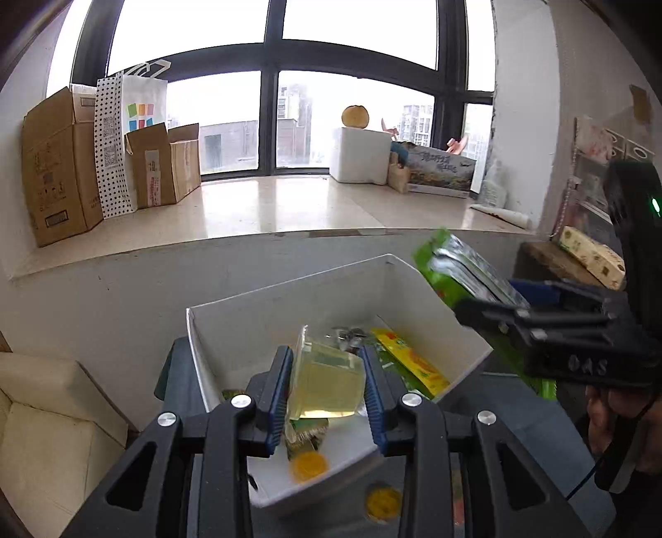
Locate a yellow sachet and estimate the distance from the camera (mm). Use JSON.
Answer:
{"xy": [410, 358], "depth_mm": 310}

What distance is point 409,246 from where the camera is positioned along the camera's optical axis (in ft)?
1.54

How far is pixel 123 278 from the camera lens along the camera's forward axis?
34.3cm

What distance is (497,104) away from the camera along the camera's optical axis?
56.0cm

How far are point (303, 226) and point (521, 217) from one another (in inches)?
25.94

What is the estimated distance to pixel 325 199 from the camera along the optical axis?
0.57 metres

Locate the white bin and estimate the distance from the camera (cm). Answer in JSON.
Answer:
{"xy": [232, 331], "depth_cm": 28.3}

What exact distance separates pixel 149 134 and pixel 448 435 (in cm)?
70.9

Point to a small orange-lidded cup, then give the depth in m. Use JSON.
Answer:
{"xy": [308, 466], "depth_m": 0.214}

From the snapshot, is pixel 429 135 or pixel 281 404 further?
pixel 429 135

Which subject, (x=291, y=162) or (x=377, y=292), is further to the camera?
(x=291, y=162)

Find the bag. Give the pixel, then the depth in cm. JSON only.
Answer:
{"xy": [459, 268], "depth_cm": 14.9}

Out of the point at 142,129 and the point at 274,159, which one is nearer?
the point at 142,129

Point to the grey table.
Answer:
(550,426)

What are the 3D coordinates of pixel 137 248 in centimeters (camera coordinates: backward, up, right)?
(-33.5, 6.3, -31.5)

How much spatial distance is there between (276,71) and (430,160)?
0.60m

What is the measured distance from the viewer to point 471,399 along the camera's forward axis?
29.1 centimetres

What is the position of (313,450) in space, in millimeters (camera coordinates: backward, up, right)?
(-231, -176, -14)

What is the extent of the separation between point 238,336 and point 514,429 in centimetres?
39.6

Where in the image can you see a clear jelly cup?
(325, 383)

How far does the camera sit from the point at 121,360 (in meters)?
0.43

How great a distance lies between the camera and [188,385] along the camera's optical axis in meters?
0.29

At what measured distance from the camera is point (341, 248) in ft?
1.43
